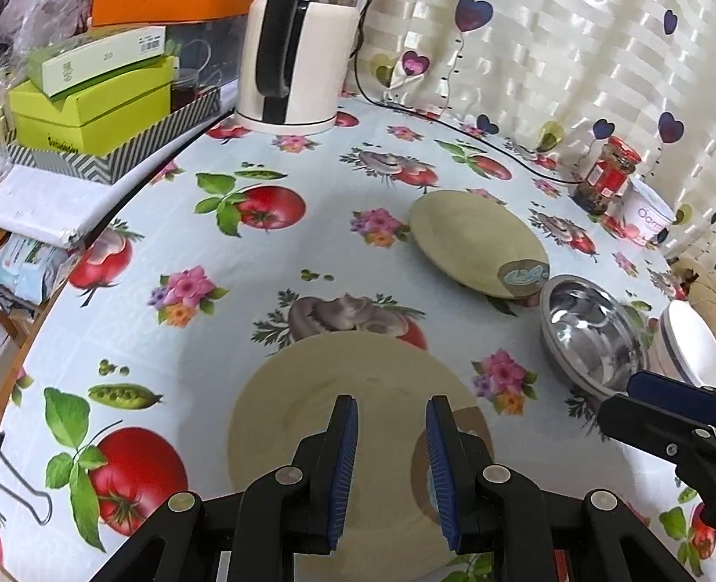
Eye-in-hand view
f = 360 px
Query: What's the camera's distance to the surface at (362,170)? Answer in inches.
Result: 15.4
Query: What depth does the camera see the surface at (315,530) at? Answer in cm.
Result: 6.4
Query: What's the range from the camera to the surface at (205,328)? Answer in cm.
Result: 22.6
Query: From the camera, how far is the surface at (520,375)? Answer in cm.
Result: 25.0
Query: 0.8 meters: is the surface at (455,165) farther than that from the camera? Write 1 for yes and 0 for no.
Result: 0
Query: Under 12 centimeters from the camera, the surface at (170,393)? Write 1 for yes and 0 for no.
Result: 0
